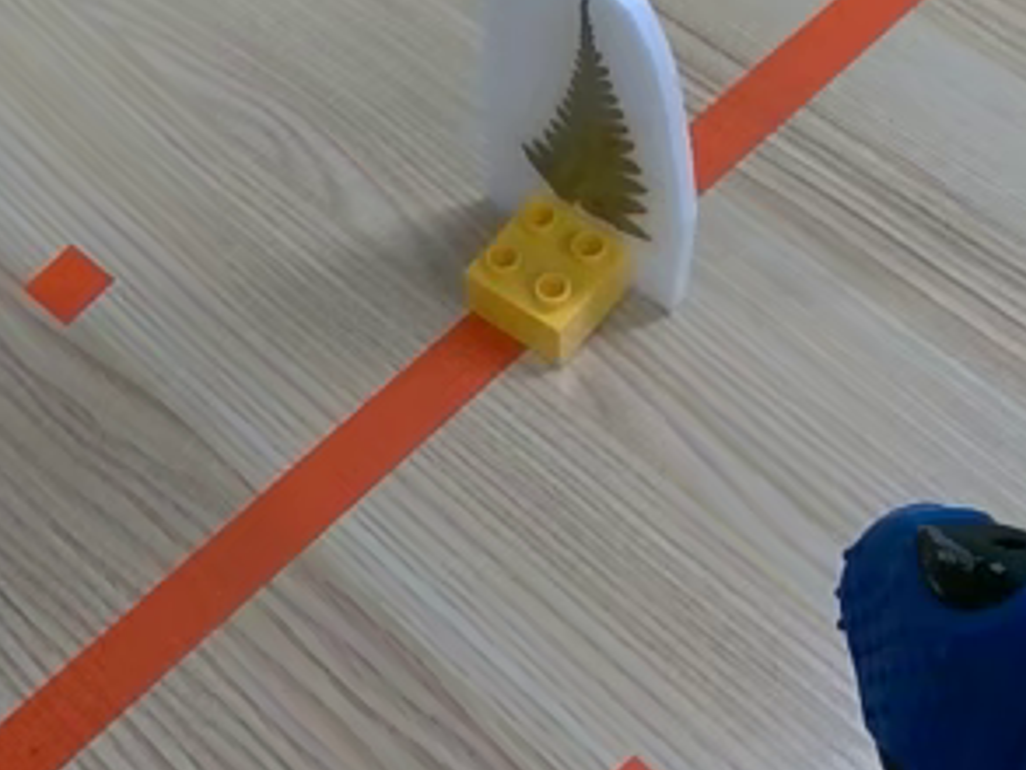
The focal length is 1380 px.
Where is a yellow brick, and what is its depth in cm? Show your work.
Location: (555, 271)
Endpoints: (511, 333), (589, 217)
Apparent size = sqrt((589 - 511)**2 + (333 - 217)**2) = 140 px
Real size ~ 3.7 cm
Distance = focal length * real size / apparent size = 1380 * 3.7 / 140 = 36.5 cm
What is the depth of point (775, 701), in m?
0.33
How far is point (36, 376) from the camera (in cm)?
38.1
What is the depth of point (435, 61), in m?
0.42
